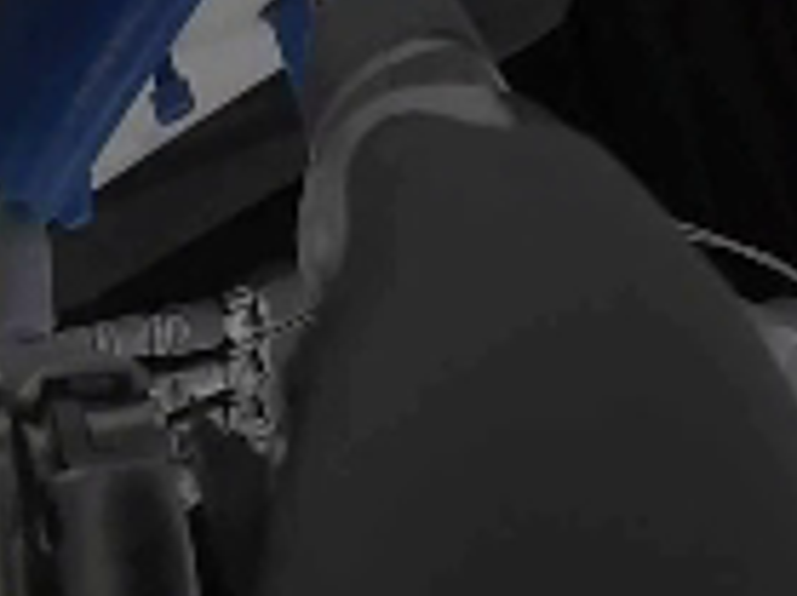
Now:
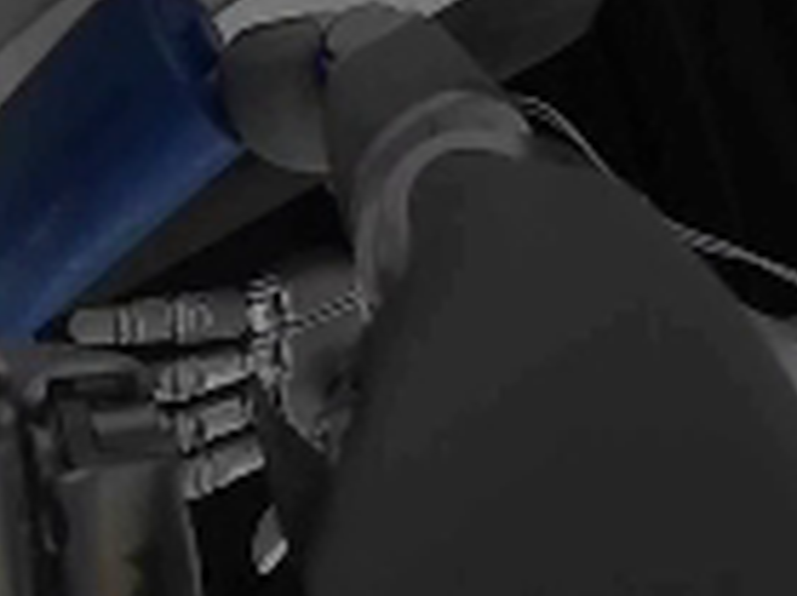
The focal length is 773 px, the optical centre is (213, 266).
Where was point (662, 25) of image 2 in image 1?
[632, 22]
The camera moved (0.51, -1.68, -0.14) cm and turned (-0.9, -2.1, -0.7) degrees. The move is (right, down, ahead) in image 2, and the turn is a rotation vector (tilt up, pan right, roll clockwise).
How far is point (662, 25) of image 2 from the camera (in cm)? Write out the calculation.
Same point in image 1: (632, 22)
Lens distortion: too large to triangulate
Estimated depth ≈ 113.2 cm
